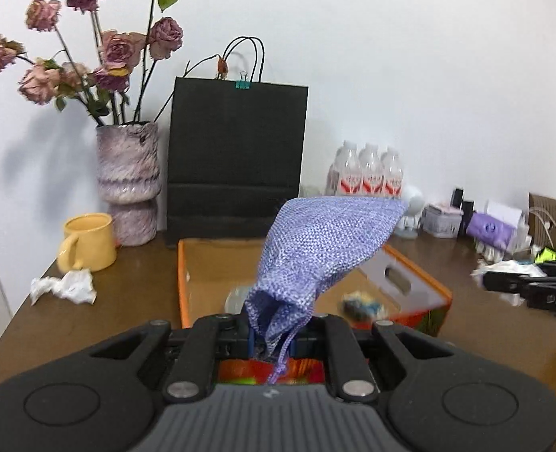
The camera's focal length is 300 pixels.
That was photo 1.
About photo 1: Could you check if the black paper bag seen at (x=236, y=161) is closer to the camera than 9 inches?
no
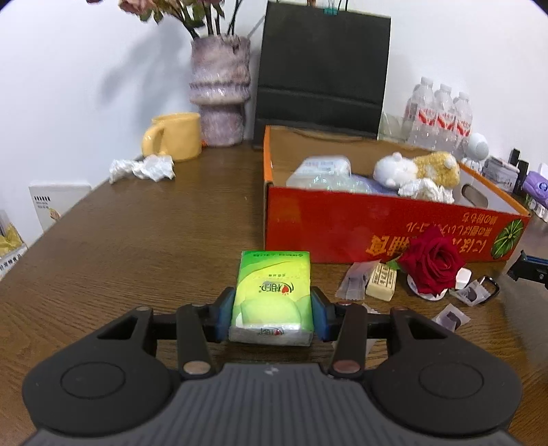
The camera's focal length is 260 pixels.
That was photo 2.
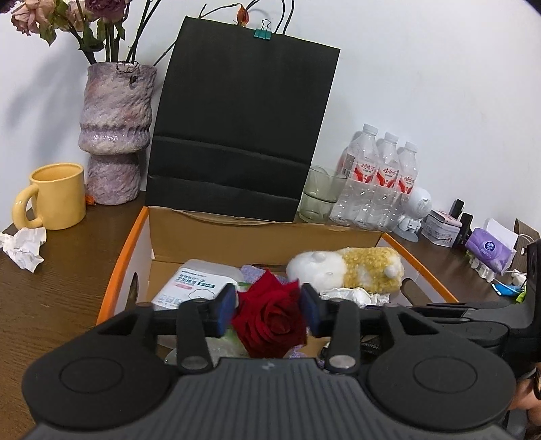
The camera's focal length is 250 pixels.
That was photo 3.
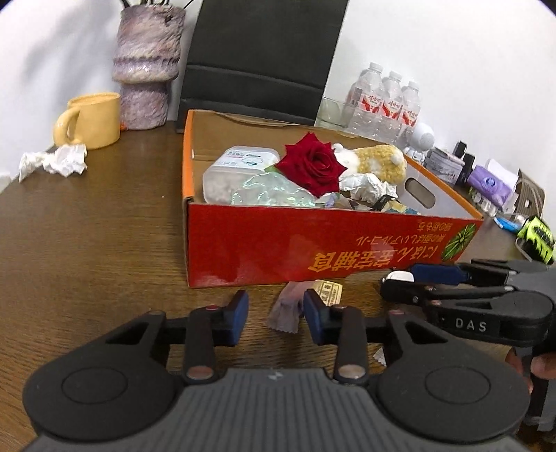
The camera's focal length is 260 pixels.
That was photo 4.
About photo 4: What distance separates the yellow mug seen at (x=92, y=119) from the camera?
About 11.3 inches from the camera.
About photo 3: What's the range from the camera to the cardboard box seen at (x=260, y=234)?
11.9 inches.
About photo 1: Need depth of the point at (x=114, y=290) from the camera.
I'd say 15.9 inches.
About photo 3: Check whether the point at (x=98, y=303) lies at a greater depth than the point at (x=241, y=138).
no
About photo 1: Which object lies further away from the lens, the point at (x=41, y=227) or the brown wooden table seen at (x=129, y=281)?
The point at (x=41, y=227) is further away.
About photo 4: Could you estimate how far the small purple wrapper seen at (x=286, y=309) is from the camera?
It's 6.7 inches away.
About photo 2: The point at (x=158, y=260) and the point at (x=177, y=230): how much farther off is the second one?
Estimated 1.6 inches.
